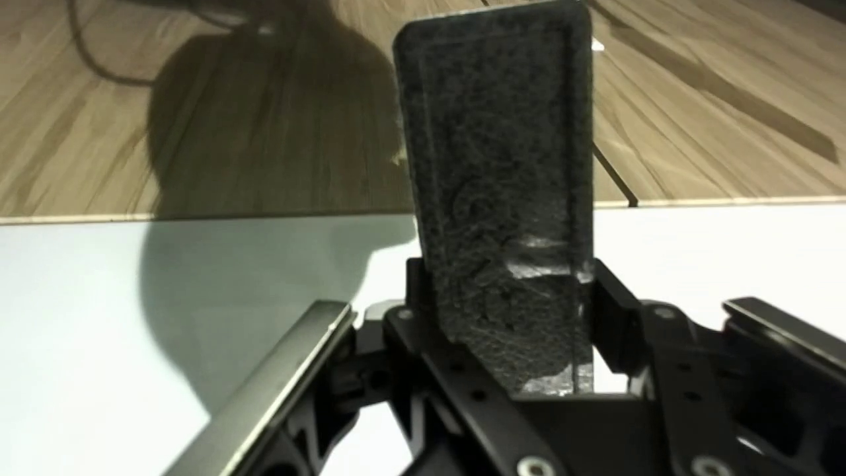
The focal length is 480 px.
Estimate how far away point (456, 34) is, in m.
0.135
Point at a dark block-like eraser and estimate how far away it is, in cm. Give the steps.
Position in the image: (492, 63)
Edges: (416, 214), (592, 193)
Size in pixels = sqrt((592 - 416)^2 + (214 - 193)^2) = 177 px
True size ≈ 5.3 cm
Distance = focal length * true size / size in pixels = 480 * 5.3 / 177 = 14.4 cm
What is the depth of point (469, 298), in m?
0.156
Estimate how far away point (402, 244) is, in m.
0.405
